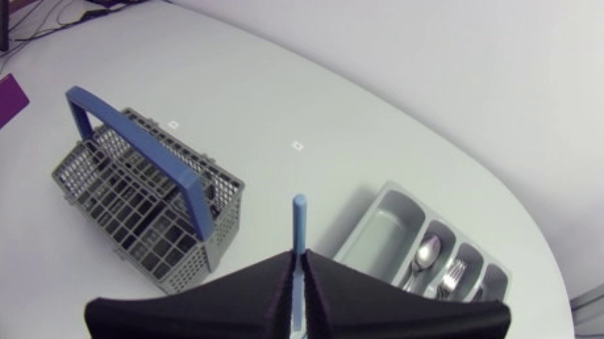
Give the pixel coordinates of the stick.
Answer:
(298, 226)

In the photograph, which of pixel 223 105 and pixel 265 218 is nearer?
pixel 265 218

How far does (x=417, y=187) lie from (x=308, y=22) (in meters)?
0.457

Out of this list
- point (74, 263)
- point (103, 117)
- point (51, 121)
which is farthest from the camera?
point (51, 121)

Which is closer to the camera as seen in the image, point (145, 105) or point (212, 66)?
point (145, 105)

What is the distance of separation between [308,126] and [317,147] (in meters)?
0.054

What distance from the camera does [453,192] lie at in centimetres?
55.3

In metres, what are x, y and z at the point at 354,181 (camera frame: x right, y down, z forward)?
(0.092, 0.022, 0.518)

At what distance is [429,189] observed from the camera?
54.5cm

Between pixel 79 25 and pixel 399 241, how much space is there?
108.6 cm

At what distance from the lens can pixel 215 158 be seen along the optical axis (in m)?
0.490

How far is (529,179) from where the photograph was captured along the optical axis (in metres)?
0.586

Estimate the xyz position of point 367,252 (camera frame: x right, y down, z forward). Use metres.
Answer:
(0.101, 0.128, 0.440)

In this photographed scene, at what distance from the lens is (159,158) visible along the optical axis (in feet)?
0.722

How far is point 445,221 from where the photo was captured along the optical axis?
0.432 metres

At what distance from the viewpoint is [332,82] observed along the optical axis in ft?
2.237

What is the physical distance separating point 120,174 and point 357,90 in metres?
0.545

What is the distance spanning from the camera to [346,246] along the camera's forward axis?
1.256 ft
